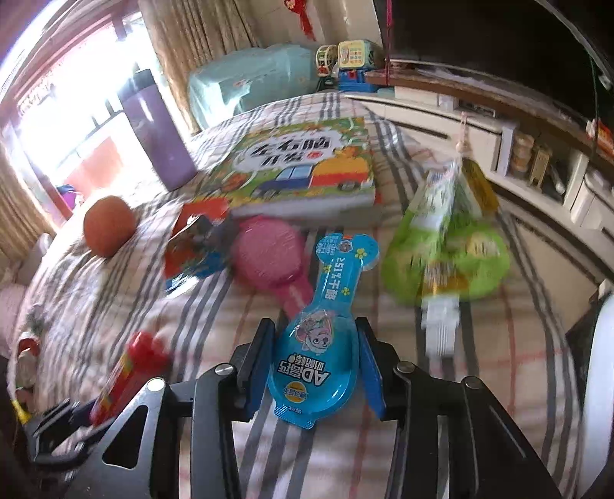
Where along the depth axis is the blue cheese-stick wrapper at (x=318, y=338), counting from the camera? ~10.6 centimeters
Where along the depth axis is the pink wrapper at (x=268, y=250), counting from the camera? ~14.6 centimeters
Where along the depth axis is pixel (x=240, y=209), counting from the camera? ~16.7 centimeters
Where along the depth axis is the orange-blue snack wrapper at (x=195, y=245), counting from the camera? ~14.5 centimeters
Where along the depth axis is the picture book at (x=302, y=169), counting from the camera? ~18.4 centimeters
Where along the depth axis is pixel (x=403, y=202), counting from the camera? ~16.4 centimeters
